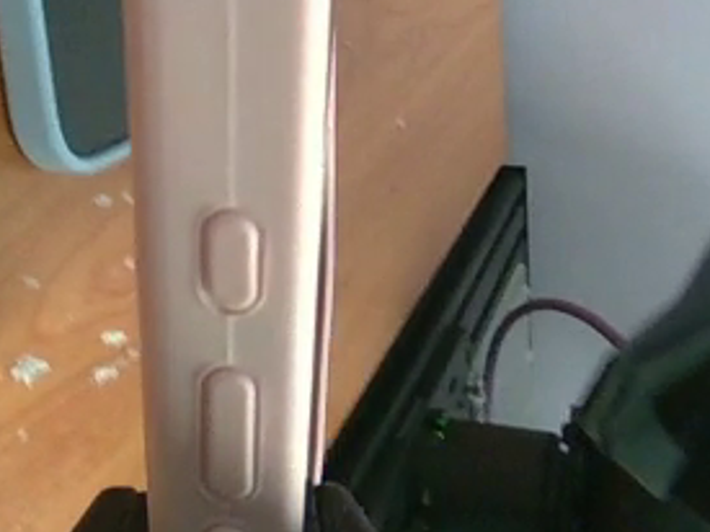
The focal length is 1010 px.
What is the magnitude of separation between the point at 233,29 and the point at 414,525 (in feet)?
1.439

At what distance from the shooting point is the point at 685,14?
2.199 feet

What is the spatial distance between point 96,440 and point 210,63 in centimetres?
20.5

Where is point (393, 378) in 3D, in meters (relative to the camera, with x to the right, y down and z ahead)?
(0.016, 0.050, 0.475)

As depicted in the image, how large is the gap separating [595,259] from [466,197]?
19.6 cm

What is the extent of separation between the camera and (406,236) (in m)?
0.494

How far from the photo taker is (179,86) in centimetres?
6.0

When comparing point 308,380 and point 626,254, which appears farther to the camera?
point 626,254

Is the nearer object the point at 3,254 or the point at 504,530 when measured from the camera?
the point at 3,254

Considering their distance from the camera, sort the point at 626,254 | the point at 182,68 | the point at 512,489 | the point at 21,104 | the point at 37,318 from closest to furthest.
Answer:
the point at 182,68 → the point at 21,104 → the point at 37,318 → the point at 512,489 → the point at 626,254

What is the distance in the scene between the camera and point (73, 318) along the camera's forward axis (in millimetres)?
236

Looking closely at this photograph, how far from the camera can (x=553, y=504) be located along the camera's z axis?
45.7 centimetres

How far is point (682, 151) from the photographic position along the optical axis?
71.0cm

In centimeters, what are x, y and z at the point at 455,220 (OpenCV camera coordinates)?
(5.5, -2.6, 58.0)

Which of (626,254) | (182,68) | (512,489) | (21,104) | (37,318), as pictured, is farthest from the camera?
(626,254)

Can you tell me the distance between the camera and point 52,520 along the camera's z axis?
0.234 metres

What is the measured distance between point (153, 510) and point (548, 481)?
404 mm

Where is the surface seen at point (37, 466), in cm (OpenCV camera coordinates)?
(-7.2, 4.5, 22.6)

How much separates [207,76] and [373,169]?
383mm

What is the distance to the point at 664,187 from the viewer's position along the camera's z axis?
72.6cm

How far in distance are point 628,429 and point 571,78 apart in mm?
523

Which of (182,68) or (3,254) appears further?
(3,254)

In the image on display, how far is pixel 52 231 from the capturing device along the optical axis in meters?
0.225
